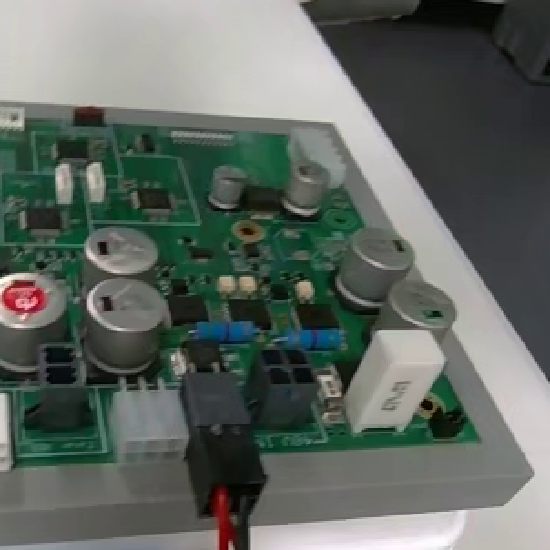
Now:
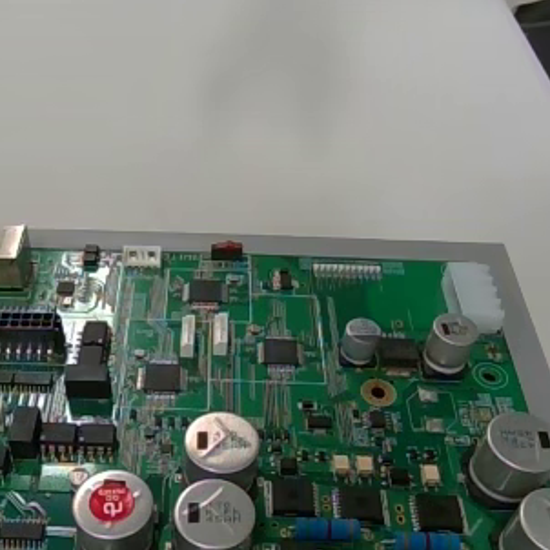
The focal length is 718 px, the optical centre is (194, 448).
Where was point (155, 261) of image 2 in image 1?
[18, 124]
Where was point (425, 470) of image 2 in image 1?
[299, 288]
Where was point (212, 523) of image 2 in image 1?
[126, 311]
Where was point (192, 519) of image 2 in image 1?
[106, 309]
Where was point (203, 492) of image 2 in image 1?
[112, 287]
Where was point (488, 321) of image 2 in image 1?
[334, 174]
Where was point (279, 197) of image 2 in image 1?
hidden
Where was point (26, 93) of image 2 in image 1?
out of view
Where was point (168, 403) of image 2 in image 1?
[54, 240]
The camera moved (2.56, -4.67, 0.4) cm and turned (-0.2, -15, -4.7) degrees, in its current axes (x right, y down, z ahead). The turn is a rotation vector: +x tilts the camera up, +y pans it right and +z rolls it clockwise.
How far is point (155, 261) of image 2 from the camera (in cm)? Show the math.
Same point in image 1: (18, 124)
Lens distortion: small
Without the rotation = (18, 124) rotated by (0.2, 15, 4.7) degrees = (235, 123)
Disparity in y = 123 - 261 = -138 px
Pixels from centre = 123 - 448 = -325 px
Depth = (focal length · move down - pixels from centre · move ahead) / disparity = (718 · (-4.67) - (-325) · 0.4) / (-138) = (-3353.06 - (-130)) / (-138) = -3223.06 / (-138) = 23.4 cm
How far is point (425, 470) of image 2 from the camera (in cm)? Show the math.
Same point in image 1: (299, 288)
Lens distortion: small
Without the rotation = (299, 288) rotated by (0.2, 15, 4.7) degrees = (518, 290)
Disparity in y = 290 - 470 = -180 px
Pixels from centre = 290 - 448 = -158 px
Depth = (focal length · move down - pixels from centre · move ahead) / disparity = (718 · (-4.67) - (-158) · 0.4) / (-180) = (-3353.06 - (-63.2)) / (-180) = -3289.86 / (-180) = 18.3 cm
